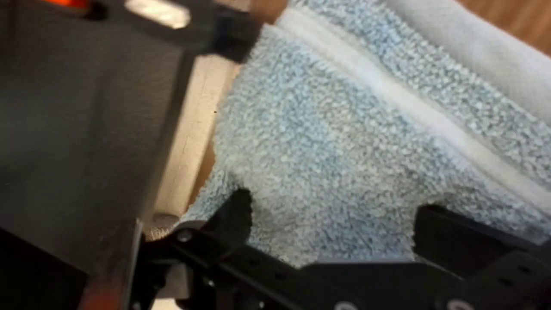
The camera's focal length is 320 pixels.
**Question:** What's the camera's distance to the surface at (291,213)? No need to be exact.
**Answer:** Around 5 in.

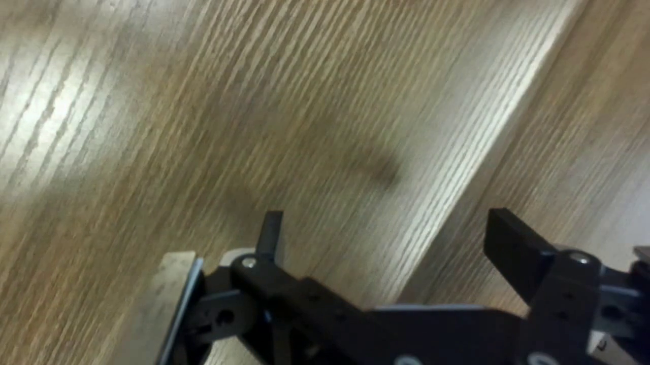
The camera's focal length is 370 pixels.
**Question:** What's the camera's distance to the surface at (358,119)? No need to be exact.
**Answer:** Around 7 in.

